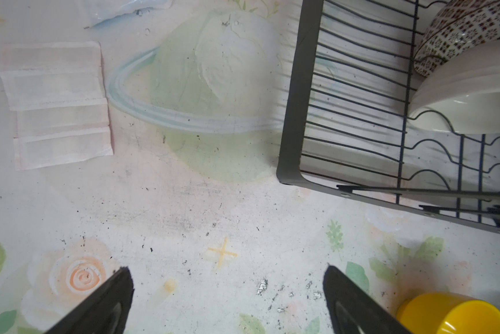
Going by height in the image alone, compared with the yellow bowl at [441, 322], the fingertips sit higher.
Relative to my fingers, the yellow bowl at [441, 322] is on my right.
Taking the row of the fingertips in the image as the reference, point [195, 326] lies below it.
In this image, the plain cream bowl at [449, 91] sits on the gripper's right.
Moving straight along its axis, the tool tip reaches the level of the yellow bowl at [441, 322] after 4.4 cm.
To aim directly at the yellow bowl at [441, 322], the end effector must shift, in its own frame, down.
